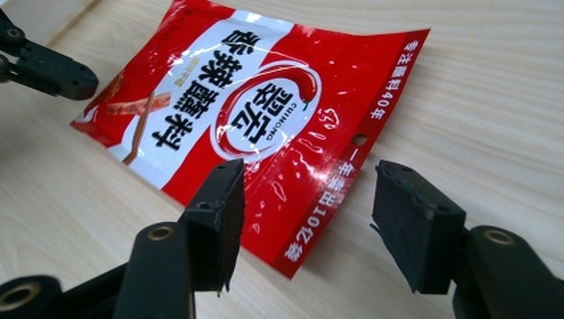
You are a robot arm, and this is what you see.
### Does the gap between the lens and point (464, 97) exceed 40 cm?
No.

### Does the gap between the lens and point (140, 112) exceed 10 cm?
Yes.

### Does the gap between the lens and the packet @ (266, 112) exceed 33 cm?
No.

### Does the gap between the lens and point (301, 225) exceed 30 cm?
No.

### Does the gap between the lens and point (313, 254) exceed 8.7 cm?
Yes.

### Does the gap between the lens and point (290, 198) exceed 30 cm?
No.

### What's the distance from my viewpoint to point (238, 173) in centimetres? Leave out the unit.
9.2

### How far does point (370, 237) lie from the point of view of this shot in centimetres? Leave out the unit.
14.7

